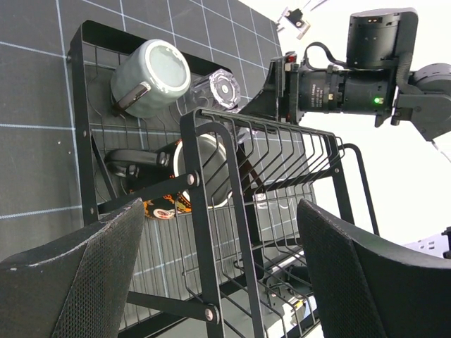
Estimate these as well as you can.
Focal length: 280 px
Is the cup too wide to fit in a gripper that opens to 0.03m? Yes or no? yes
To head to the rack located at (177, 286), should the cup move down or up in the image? down
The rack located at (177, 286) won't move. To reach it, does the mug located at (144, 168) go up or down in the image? down
